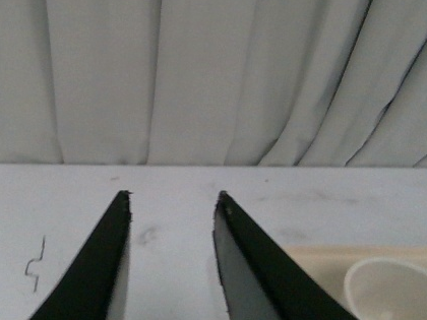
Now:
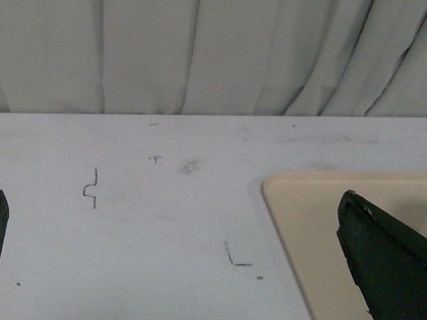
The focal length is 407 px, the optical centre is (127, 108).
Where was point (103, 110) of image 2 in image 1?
[62, 160]
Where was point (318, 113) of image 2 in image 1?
[295, 163]
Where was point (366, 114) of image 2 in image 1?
[347, 164]
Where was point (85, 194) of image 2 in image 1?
[28, 273]
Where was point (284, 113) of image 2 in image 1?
[258, 163]
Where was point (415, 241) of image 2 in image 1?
on the gripper
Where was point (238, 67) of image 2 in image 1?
[204, 121]
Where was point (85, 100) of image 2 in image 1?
[41, 152]
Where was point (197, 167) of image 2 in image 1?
[155, 235]
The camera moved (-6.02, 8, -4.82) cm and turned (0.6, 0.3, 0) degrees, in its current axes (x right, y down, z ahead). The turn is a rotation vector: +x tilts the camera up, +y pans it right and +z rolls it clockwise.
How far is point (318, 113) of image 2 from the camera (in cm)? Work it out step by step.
Same point in image 1: (295, 163)
Lens distortion: small
With the camera's turn undone = (295, 163) rotated by (-0.6, -0.3, 0) degrees = (293, 167)
Shift in y = 167 − 113 = 54 px
Pixels from centre = 167 − 108 = 59 px
Depth = (focal length × move down − pixels from centre × move ahead) / shift = (407 × 8 − 59 × (-4.82)) / 54 = (3256 − (-284.38)) / 54 = 3540.38 / 54 = 65.6 cm
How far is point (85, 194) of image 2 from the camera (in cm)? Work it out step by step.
Same point in image 1: (28, 273)
Lens distortion: small
With the camera's turn undone = (28, 273) rotated by (-0.6, -0.3, 0) degrees = (25, 278)
Shift in y = 278 − 194 = 84 px
Pixels from centre = 278 − 108 = 170 px
Depth = (focal length × move down − pixels from centre × move ahead) / shift = (407 × 8 − 170 × (-4.82)) / 84 = (3256 − (-819.4)) / 84 = 4075.4 / 84 = 48.5 cm
